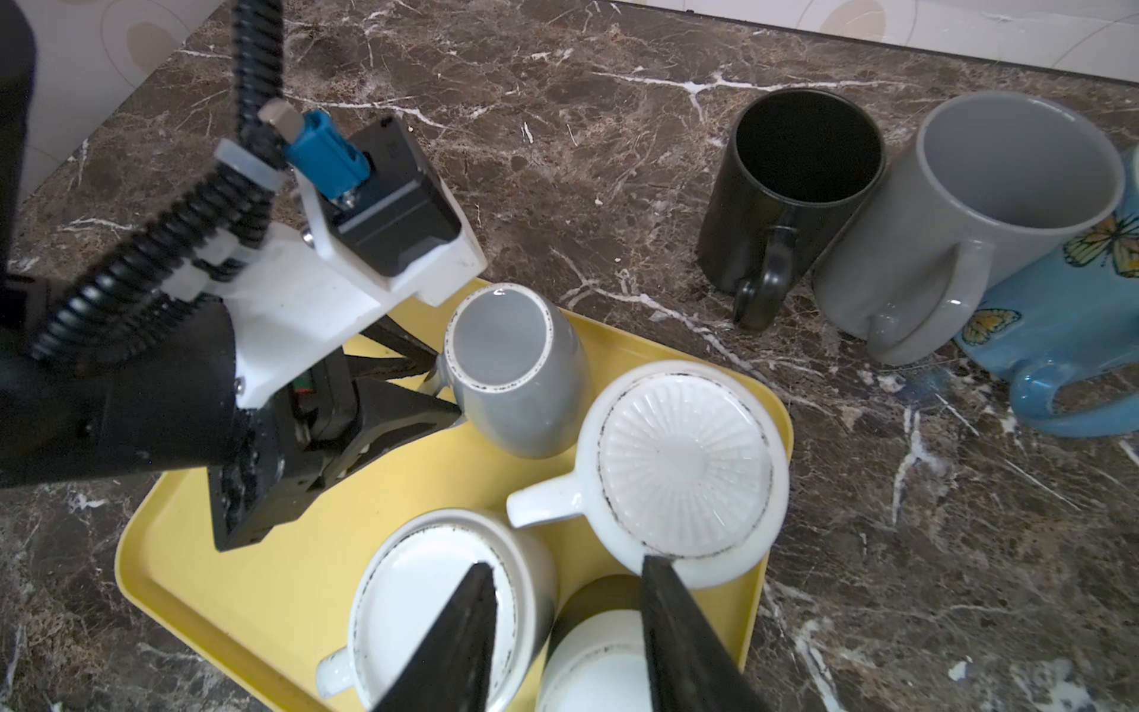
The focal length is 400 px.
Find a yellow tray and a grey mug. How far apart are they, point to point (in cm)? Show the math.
Yellow tray: at (203, 573), depth ≈ 25.8 cm
Grey mug: at (515, 369), depth ≈ 18.1 cm
Difference in the image plane ≈ 24.8 cm
Depth difference = 25.8 - 18.1 = 7.7 cm
Distance = sqrt(difference in the image plane^2 + depth difference^2) = sqrt(24.8^2 + 7.7^2) = 26.0 cm
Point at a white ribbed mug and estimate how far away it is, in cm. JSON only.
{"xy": [678, 461], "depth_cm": 17.2}
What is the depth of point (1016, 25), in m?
0.356
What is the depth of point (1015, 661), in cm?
20.6
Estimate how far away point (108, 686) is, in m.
0.244
